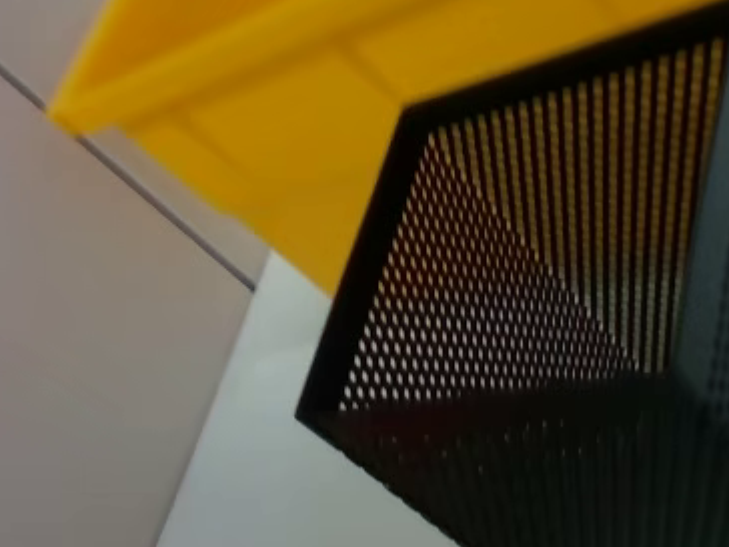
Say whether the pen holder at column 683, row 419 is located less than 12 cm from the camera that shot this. no
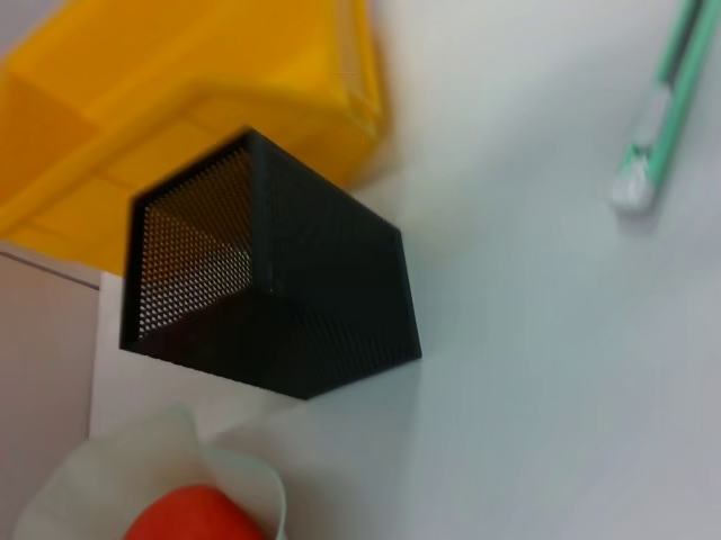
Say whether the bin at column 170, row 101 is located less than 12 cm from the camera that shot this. no
